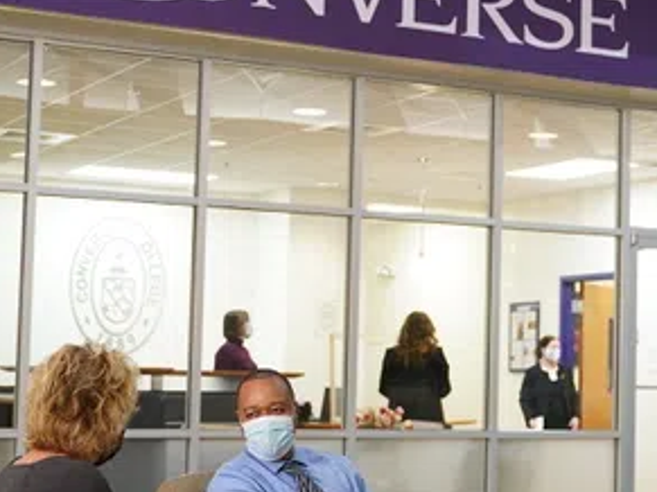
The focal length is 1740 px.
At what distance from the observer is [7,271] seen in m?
9.11

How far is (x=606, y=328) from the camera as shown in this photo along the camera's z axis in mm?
10751

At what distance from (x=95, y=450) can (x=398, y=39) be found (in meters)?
6.32

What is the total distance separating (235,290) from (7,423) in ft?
4.67

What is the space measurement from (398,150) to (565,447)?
6.83 feet

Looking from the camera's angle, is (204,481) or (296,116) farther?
(296,116)

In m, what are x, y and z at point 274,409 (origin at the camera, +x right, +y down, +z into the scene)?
(-0.16, 0.49, 5.23)

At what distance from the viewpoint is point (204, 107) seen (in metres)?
9.65

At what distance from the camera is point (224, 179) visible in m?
9.70

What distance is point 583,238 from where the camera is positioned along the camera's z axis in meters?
10.7

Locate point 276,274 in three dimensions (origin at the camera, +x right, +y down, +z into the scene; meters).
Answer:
(-0.28, 0.16, 9.79)

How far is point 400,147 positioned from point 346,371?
1.34 m

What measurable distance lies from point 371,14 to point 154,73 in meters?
1.23

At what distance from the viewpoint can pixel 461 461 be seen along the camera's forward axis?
10166mm

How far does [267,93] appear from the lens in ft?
32.4

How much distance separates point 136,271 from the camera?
942cm

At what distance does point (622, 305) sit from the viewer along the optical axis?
10779mm

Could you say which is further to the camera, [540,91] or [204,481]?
[540,91]

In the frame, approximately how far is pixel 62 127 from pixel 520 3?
277 cm

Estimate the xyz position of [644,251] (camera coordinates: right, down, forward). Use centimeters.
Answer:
(200, 4, 1092)
